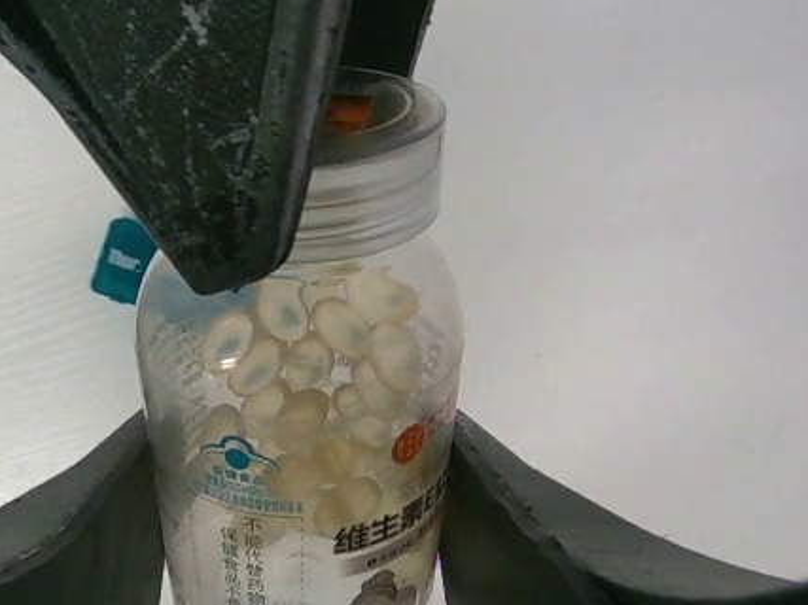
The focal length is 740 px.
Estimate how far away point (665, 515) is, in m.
0.435
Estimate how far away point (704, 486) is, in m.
0.437
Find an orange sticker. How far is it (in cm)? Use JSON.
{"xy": [407, 445], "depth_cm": 10.9}
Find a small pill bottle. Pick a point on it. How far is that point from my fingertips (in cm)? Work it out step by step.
Where the fingertips would meet: pixel (303, 421), depth ≈ 14.9 cm
Small pill bottle: pixel (298, 388), depth ≈ 10.0 cm
Forward = object depth - fingertip depth = 10.0 - 14.9 = -4.9 cm
Right of the fingertips ≈ 0.0 cm
Down from the fingertips ≈ -1.0 cm
Straight-line distance = sqrt(forward^2 + right^2 + down^2) = sqrt((-4.9)^2 + 0.0^2 + (-1.0)^2) = 5.0 cm
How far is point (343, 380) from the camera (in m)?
0.101
